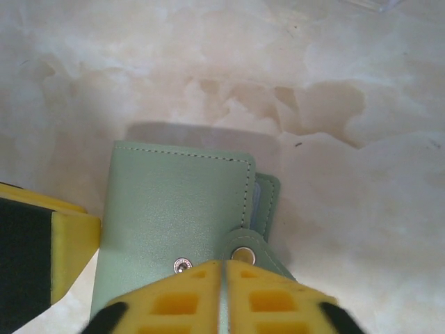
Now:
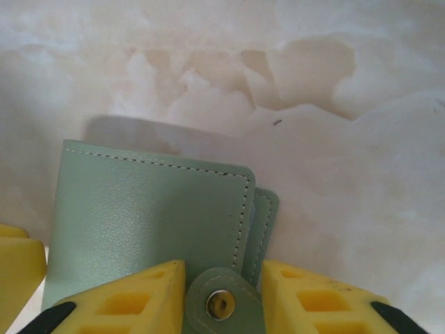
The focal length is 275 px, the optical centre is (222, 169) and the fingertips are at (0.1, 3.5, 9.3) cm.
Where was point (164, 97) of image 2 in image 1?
[210, 116]
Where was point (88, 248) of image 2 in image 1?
[135, 224]
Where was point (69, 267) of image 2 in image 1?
[120, 239]
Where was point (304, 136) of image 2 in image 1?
[318, 158]
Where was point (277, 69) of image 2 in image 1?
[301, 103]
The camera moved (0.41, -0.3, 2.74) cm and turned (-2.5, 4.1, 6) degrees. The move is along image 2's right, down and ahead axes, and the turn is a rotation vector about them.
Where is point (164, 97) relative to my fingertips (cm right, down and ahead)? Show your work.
Match in image 1: (210, 116)
Lens distortion: small
Corrected for the turn = (210, 116) rotated by (2.5, -4.1, -6) degrees = (184, 106)
Disparity in x = 184 − 164 = 20 px
Pixels from centre = 184 − 222 = -38 px
Depth = (focal length × move right − pixels from centre × move ahead) ÷ disparity = (275 × 0.41 − (-38) × 2.74) ÷ 20 = (112.75 − (-104.12)) ÷ 20 = 216.87 ÷ 20 = 10.8 cm
Right of the camera = (x − centre x) × depth ÷ focal length = (164 − 222) × 10.8 ÷ 275 = -2.3 cm
Down from the camera = (y − centre y) × depth ÷ focal length = (97 − 169) × 10.8 ÷ 275 = -2.8 cm
Offset = (right, down, depth) − fingertips = (-2.3, -2.8, 10.8) − (0.1, 3.5, 9.3) = (-2.4, -6.3, 1.5) cm
Between the fingers? no
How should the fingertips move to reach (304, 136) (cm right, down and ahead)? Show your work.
Match in image 1: (318, 158)
Lens distortion: small, but the point shifts too little to triangulate reliably
Depth ≈ 9.9 cm
Right of the camera = (x − centre x) × depth ÷ focal length = (304 − 222) × 9.9 ÷ 275 = 3.0 cm
Down from the camera = (y − centre y) × depth ÷ focal length = (136 − 169) × 9.9 ÷ 275 = -1.2 cm
Offset = (right, down, depth) − fingertips = (3.0, -1.2, 9.9) − (0.1, 3.5, 9.3) = (2.9, -4.7, 0.6) cm
Between the fingers? no
